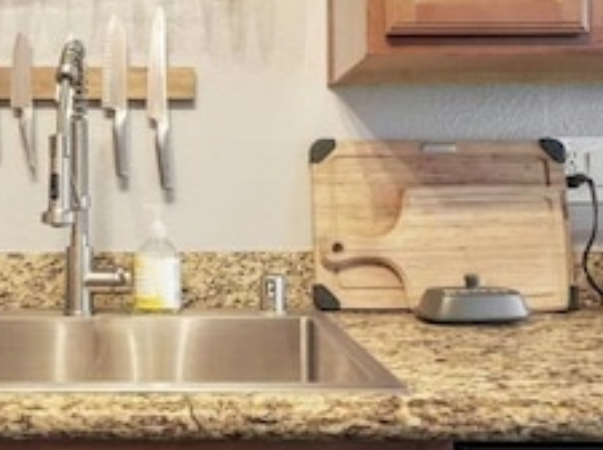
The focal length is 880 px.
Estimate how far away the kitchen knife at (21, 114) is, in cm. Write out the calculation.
Edges: (21, 31), (28, 171)
Physical span across the view ≈ 25.0 cm
Span in pixels = √((28 - 21)² + (171 - 31)²) = 140 px
Depth = focal length × physical span / span in pixels = 880 × 25.0 / 140 = 157.1 cm
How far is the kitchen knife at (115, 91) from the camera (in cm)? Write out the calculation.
Edges: (115, 15), (117, 183)
Physical span across the view ≈ 29.2 cm
Span in pixels = √((117 - 115)² + (183 - 15)²) = 168 px
Depth = focal length × physical span / span in pixels = 880 × 29.2 / 168 = 153.0 cm
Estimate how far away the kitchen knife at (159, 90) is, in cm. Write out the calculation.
Edges: (156, 6), (162, 193)
Physical span across the view ≈ 32.2 cm
Span in pixels = √((162 - 156)² + (193 - 6)²) = 187 px
Depth = focal length × physical span / span in pixels = 880 × 32.2 / 187 = 151.5 cm
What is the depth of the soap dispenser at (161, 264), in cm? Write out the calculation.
Edges: (158, 205), (157, 312)
Physical span across the view ≈ 18.5 cm
Span in pixels = √((158 - 157)² + (312 - 205)²) = 107 px
Depth = focal length × physical span / span in pixels = 880 × 18.5 / 107 = 152.1 cm
